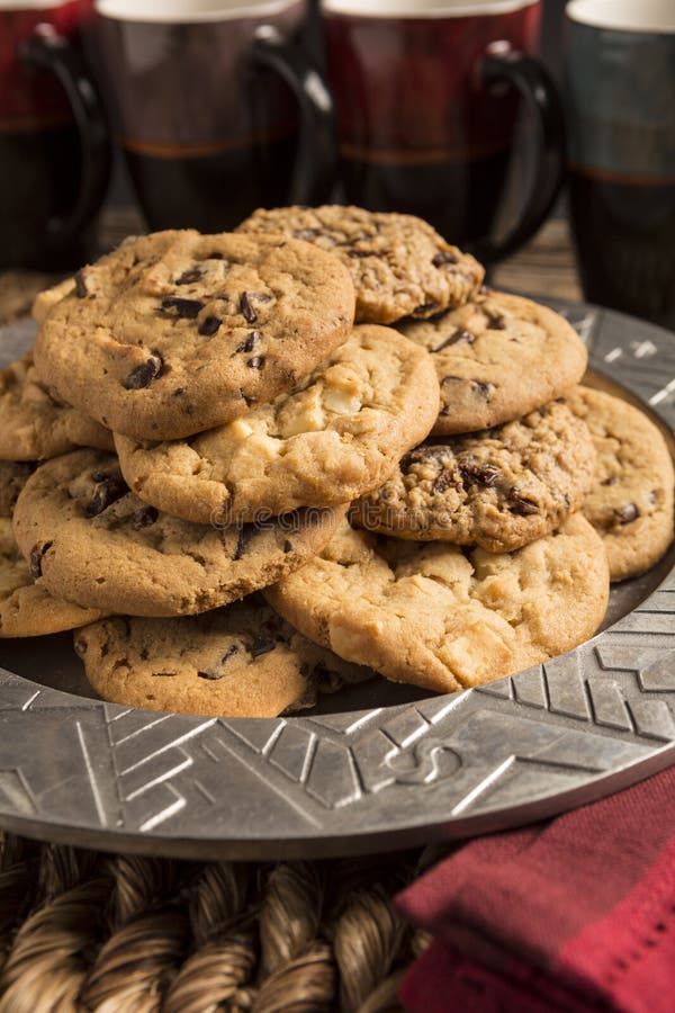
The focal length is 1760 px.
Q: I'm curious how long the black mug handle @ (86, 123) is. Round it.
A: The maximum extent of the black mug handle @ (86, 123) is roughly 3 inches.
Q: Compute the depth of the black mug handle @ (86, 123) in camera coordinates. Round it.
A: From the viewpoint of this photo, the black mug handle @ (86, 123) is 26 inches away.
